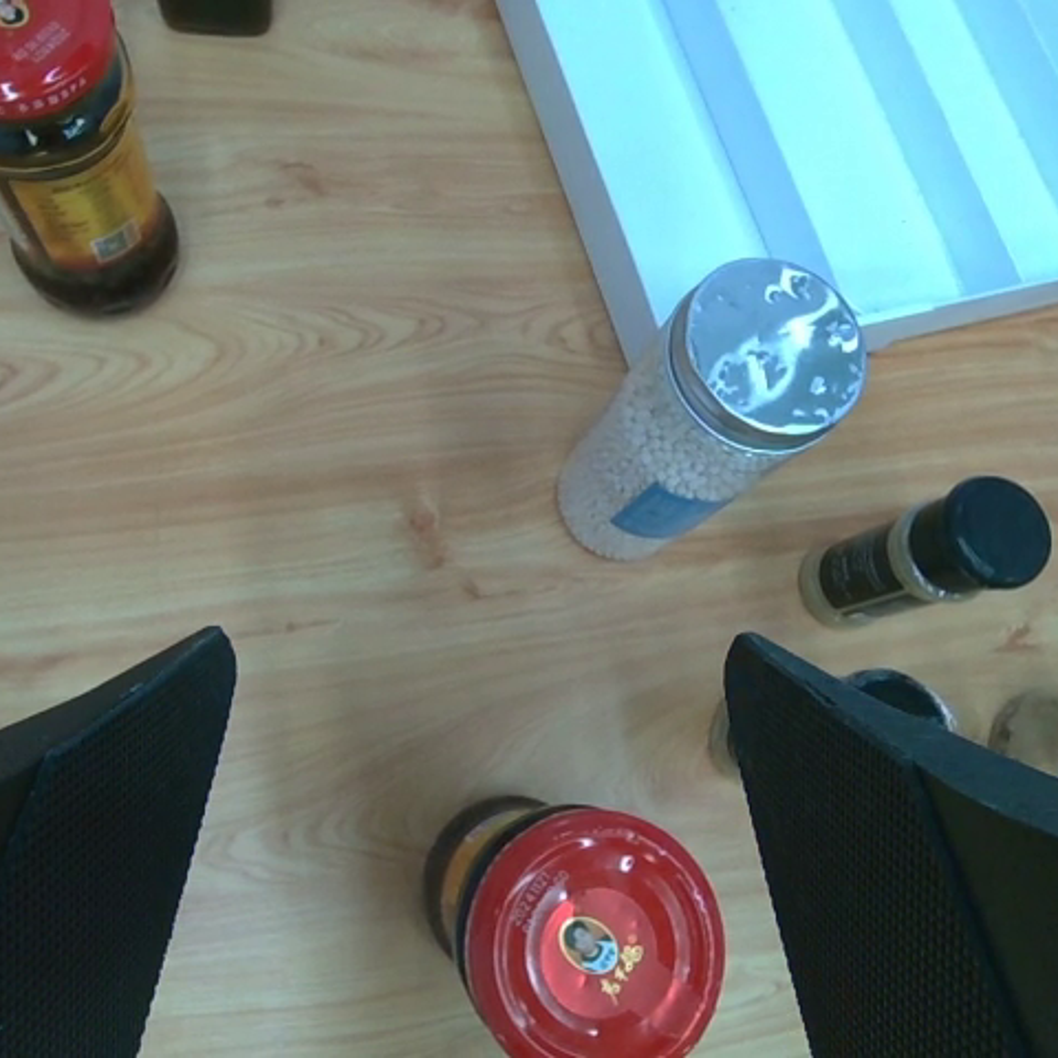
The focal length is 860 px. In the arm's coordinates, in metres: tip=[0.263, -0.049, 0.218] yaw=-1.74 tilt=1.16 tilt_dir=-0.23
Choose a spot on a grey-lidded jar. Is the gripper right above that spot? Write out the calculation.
Grey-lidded jar: at (750, 373)
Going straight down, the gripper lands at: (408, 734)
Offset right in the picture: about 0.086 m
Offset up in the picture: about 0.091 m
Picture right, in the arm's axes = (cos(yaw), sin(yaw)) = (cos(-1.74), sin(-1.74)) = (-0.168, -0.986)
Picture up, in the arm's axes = (-sin(yaw), cos(yaw)) = (0.986, -0.168)
Move = offset right * picture right + offset up * picture up = 0.086 * (-0.168, -0.986) + 0.091 * (0.986, -0.168) = (0.075, -0.100) m
New position = tip + move = (0.263, -0.049) + (0.075, -0.100) = (0.338, -0.149) m
Length of the move = sqrt(0.075^2 + (-0.100)^2) = 0.125 m
Lined up (within 0.02 m)? 0.125 >= 0.02, so no
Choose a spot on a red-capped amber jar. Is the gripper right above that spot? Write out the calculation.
Red-capped amber jar: at (20, 82)
Going straight down, the gripper lands at: (408, 734)
Offset right in the picture: about -0.125 m
Offset up in the picture: about 0.173 m
Picture right, in the arm's axes = (cos(yaw), sin(yaw)) = (cos(-1.74), sin(-1.74)) = (-0.168, -0.986)
Picture up, in the arm's axes = (-sin(yaw), cos(yaw)) = (0.986, -0.168)
Move = offset right * picture right + offset up * picture up = -0.125 * (-0.168, -0.986) + 0.173 * (0.986, -0.168) = (0.192, 0.094) m
New position = tip + move = (0.263, -0.049) + (0.192, 0.094) = (0.455, 0.045) m
Length of the move = sqrt(0.192^2 + 0.094^2) = 0.214 m
Lined up (within 0.02 m)? 0.214 >= 0.02, so no
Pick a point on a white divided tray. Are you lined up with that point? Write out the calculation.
White divided tray: at (962, 159)
Going straight down, the gripper lands at: (408, 734)
Offset right in the picture: about 0.275 m
Offset up in the picture: about 0.289 m
Picture right, in the arm's axes = (cos(yaw), sin(yaw)) = (cos(-1.74), sin(-1.74)) = (-0.168, -0.986)
Picture up, in the arm's axes = (-sin(yaw), cos(yaw)) = (0.986, -0.168)
Move = offset right * picture right + offset up * picture up = 0.275 * (-0.168, -0.986) + 0.289 * (0.986, -0.168) = (0.239, -0.320) m
New position = tip + move = (0.263, -0.049) + (0.239, -0.320) = (0.502, -0.369) m
Length of the move = sqrt(0.239^2 + (-0.320)^2) = 0.399 m
Lined up (within 0.02 m)? 0.399 >= 0.02, so no
